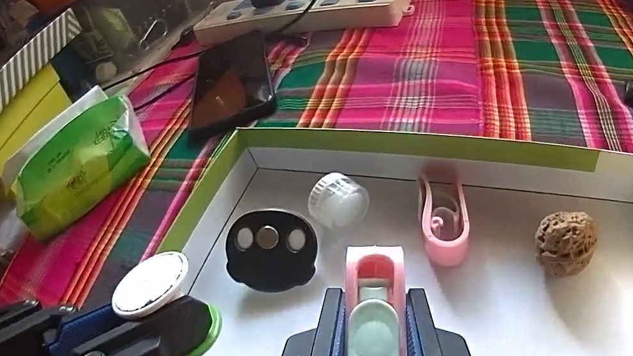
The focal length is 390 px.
Imagine someone sliding the walnut over to the white ribbed cap at <337, 200>. Right or left, in the image?
A. right
B. left
-> B.
Based on the image, is the white ribbed cap at <337, 200> less than 1cm across?
A. No
B. Yes
-> A.
